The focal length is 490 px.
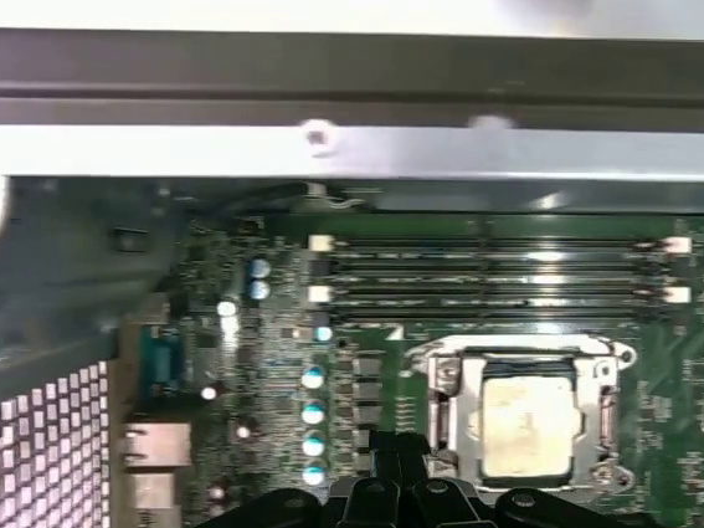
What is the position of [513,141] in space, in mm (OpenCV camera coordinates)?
(22, -17, 65)

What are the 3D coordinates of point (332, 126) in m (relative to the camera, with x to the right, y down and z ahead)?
(-0.003, -0.018, 0.065)

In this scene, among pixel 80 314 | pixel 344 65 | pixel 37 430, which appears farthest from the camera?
pixel 37 430

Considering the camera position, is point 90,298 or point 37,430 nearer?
point 90,298

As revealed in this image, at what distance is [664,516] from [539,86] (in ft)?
0.790

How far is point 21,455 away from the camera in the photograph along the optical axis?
136 mm

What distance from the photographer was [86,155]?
6.5 centimetres

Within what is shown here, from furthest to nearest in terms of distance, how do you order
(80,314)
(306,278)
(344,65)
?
(306,278), (80,314), (344,65)

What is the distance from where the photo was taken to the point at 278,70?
64 millimetres

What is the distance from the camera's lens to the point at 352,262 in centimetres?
21.5

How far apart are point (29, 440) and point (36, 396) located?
0.012 meters

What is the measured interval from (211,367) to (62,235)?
5.00 inches

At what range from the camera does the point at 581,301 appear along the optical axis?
0.708 ft

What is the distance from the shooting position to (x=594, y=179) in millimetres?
67

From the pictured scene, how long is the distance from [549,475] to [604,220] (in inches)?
4.54

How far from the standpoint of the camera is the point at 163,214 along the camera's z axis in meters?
0.156

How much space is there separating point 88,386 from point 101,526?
0.052 metres

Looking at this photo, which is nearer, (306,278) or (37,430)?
(37,430)

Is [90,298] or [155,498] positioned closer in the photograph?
[90,298]

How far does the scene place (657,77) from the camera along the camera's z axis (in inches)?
2.54

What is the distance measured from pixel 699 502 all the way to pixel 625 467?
3.9 centimetres

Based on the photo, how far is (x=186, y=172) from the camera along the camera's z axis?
65 millimetres

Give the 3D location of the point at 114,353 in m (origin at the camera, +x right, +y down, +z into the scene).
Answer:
(-0.089, 0.034, 0.187)
